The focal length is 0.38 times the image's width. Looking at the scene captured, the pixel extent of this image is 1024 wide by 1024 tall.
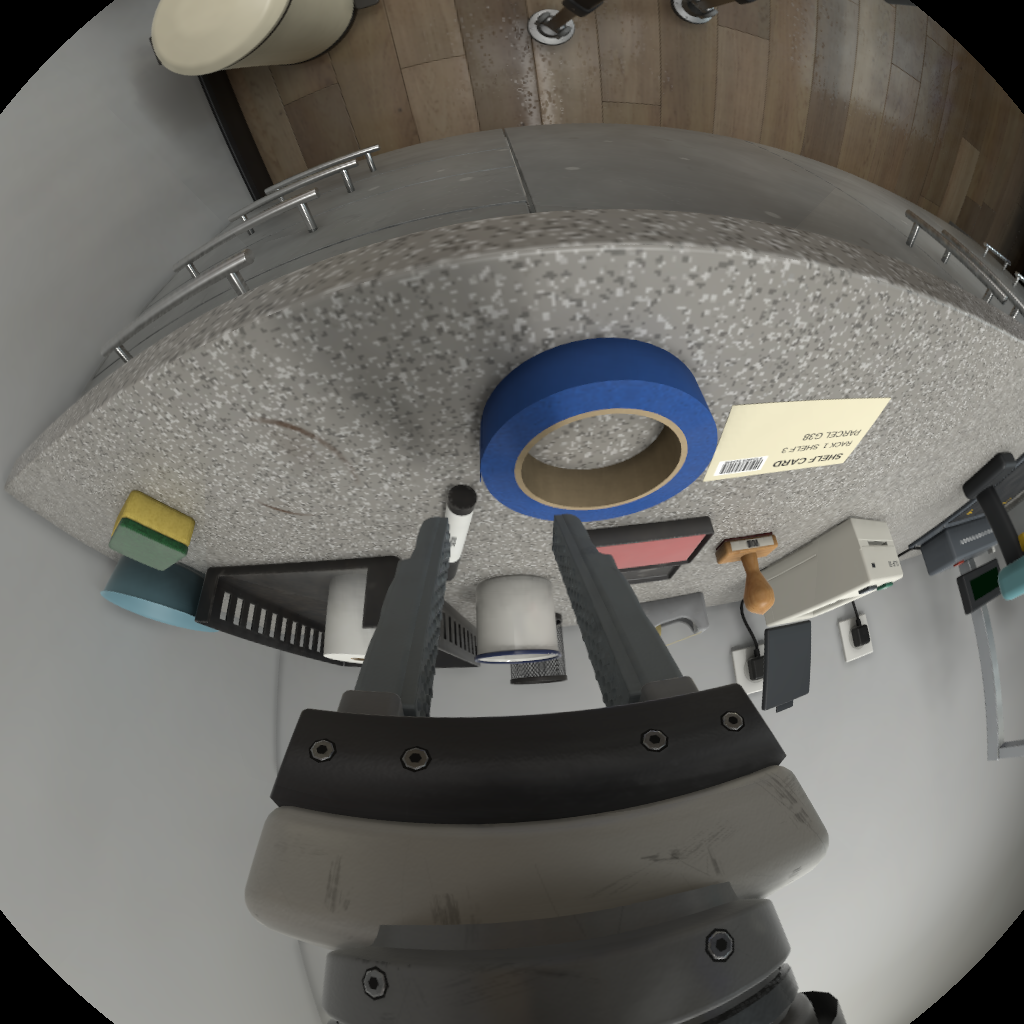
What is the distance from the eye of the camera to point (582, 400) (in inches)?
5.39

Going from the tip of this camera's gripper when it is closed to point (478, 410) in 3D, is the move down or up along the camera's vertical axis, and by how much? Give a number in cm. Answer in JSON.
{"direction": "up", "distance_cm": 5.6}

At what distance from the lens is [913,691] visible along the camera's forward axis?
0.449m

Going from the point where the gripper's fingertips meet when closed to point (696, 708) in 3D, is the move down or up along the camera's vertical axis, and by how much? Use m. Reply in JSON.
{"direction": "down", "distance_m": 0.025}

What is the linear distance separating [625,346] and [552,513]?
0.104m

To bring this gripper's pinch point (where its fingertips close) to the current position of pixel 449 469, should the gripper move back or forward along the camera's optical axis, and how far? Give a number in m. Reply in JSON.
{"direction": "forward", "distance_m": 0.048}

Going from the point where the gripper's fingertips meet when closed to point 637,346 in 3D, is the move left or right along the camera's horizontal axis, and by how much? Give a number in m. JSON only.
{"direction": "right", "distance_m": 0.054}

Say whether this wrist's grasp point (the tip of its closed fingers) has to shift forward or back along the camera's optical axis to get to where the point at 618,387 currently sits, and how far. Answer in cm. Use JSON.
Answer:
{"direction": "back", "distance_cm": 3.7}

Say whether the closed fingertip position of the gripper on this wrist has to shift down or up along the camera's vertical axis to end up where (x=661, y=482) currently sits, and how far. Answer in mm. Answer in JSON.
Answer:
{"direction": "up", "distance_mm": 24}

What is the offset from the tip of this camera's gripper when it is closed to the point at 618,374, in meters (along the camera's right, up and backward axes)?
(0.042, 0.058, 0.039)

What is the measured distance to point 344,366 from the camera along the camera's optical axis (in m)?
0.143

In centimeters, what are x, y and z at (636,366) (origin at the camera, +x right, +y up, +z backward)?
(4.6, 5.3, -13.2)

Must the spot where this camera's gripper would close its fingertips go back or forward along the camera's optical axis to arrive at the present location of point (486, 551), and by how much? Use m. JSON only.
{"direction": "forward", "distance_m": 0.157}

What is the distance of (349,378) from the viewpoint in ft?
0.491

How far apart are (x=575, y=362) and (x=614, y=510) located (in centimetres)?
10.3

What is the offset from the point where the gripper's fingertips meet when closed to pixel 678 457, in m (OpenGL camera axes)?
(0.084, 0.035, -0.006)

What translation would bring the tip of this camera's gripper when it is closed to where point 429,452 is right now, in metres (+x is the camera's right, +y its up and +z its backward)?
(-0.039, 0.040, -0.033)

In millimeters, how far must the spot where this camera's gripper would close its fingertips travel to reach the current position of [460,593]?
284

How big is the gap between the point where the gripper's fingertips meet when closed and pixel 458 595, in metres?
0.292

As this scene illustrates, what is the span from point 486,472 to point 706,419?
0.100 m
